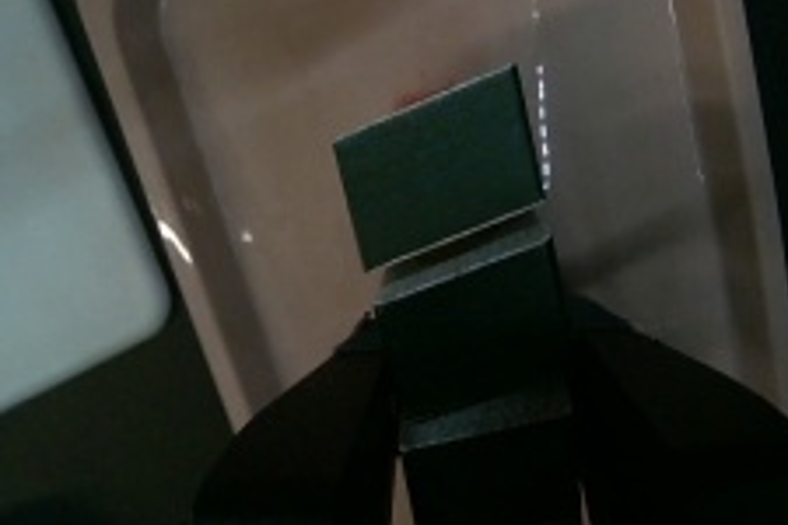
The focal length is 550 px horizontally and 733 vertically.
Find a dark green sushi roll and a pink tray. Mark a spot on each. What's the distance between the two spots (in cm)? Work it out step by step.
Dark green sushi roll: pixel (450, 183), depth ≈ 9.8 cm
Pink tray: pixel (260, 22), depth ≈ 16.2 cm
Difference in the image plane ≈ 7.1 cm
Depth difference = 16.2 − 9.8 = 6.4 cm
Straight-line distance = √(difference in the image plane² + depth difference²) = √(7.1² + 6.4²) = 9.6 cm
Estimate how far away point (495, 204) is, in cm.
9.8
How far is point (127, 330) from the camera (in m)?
0.184
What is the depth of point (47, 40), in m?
0.167
